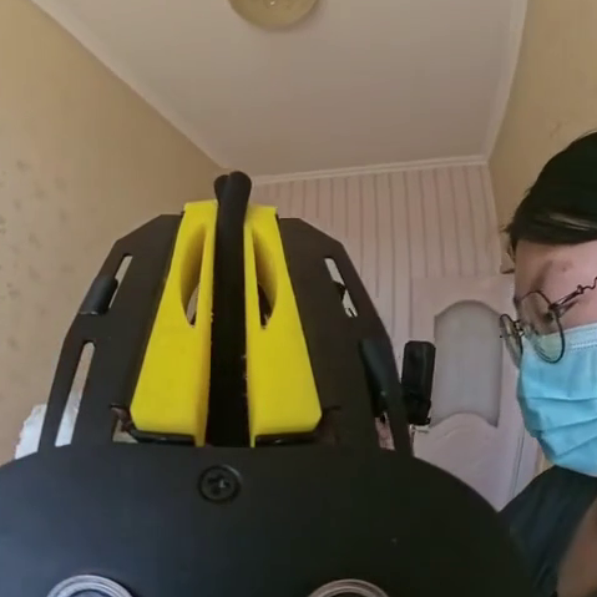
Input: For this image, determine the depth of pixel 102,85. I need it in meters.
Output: The camera is 1.367 meters from pixel 102,85.
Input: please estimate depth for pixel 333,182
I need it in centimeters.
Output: Depth: 261.0 centimeters.
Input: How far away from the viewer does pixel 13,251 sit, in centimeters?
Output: The camera is 112.4 centimeters from pixel 13,251.
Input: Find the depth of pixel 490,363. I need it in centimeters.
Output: Pixel 490,363 sits about 222.1 centimeters away.
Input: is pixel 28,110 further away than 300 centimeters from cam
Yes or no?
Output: no
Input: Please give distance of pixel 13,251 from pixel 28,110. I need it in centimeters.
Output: roughly 63.3 centimeters
